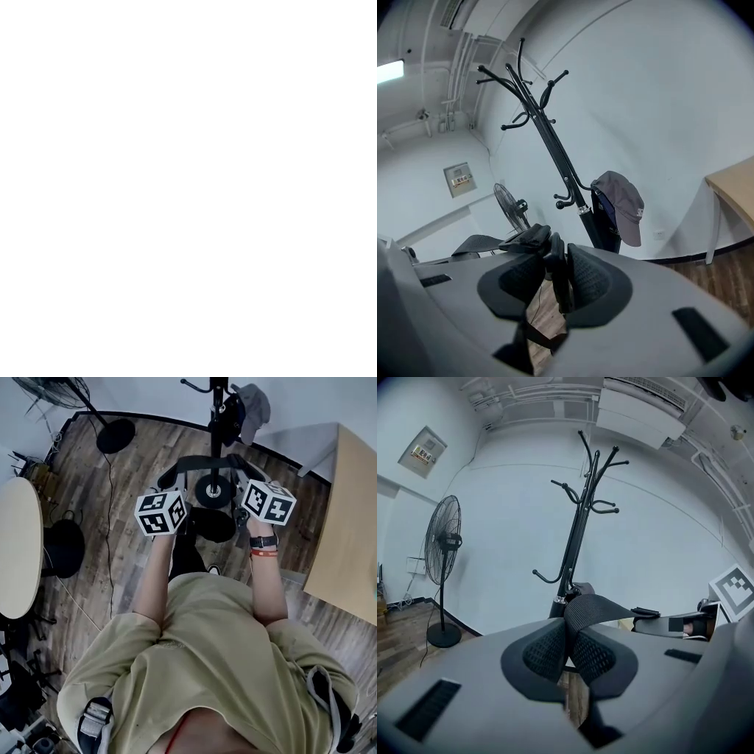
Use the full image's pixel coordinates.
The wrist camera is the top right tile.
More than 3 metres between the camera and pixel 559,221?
Nope
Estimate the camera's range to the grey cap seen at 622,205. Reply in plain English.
The camera sees the grey cap seen at 622,205 at a depth of 0.37 metres.
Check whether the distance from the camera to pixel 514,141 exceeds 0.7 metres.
Yep
